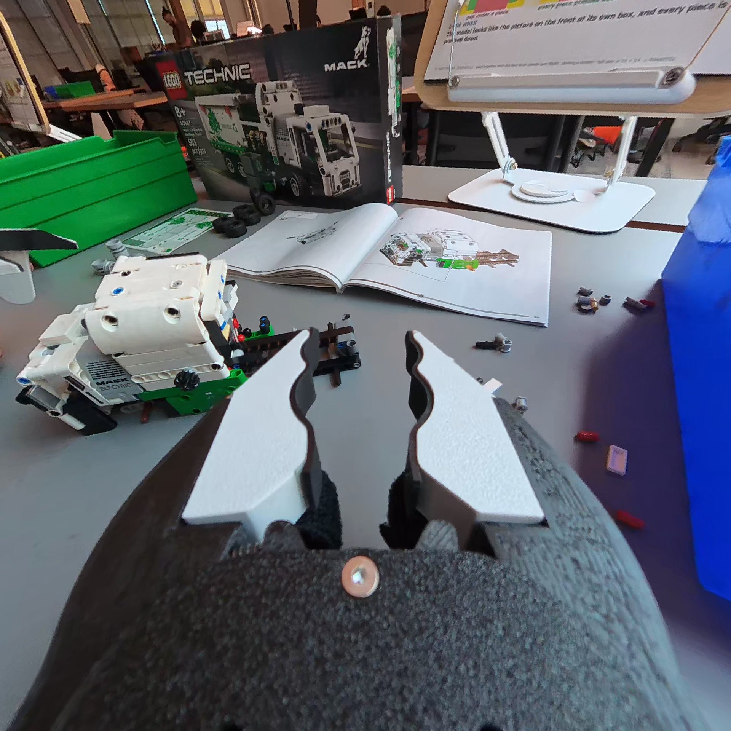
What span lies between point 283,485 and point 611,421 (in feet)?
0.683

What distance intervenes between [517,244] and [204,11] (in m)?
7.725

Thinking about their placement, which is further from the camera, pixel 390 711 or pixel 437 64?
pixel 437 64

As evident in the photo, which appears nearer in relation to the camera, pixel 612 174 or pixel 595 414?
pixel 595 414

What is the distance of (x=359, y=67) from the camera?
13.44 inches

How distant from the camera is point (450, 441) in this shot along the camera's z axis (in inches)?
3.10

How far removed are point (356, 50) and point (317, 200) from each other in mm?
179

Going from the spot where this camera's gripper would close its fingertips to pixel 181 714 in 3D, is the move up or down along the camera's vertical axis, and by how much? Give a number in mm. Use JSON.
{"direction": "down", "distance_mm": 57}

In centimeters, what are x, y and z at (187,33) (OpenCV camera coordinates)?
(-286.2, -534.1, 493.1)

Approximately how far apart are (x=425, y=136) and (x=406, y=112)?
0.371 metres

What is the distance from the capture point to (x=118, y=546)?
5.7 centimetres

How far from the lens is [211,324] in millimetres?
183

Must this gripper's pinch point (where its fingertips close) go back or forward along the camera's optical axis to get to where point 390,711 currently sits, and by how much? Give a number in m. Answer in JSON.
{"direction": "back", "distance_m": 0.115}

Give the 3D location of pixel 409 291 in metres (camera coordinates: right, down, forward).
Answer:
(0.042, -0.070, 0.290)

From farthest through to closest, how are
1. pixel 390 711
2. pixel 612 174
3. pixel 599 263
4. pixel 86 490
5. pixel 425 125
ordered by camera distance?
1. pixel 425 125
2. pixel 612 174
3. pixel 599 263
4. pixel 86 490
5. pixel 390 711

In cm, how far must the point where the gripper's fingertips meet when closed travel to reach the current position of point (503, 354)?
13.5

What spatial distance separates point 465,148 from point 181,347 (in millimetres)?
1396

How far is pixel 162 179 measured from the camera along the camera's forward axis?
0.508 m

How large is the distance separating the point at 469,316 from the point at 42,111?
1.223 metres

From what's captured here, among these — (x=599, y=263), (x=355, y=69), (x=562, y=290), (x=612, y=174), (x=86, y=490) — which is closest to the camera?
(x=86, y=490)

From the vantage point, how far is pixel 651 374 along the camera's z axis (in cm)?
20.9

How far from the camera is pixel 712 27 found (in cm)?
22.9

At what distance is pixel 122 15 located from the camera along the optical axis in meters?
4.861

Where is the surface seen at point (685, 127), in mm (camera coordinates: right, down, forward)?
(2852, -2119, 2734)

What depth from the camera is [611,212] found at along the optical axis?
369 mm

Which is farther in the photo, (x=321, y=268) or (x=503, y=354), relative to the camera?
(x=321, y=268)

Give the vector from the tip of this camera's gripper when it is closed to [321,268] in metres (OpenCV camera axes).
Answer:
(-0.043, -0.082, 0.157)
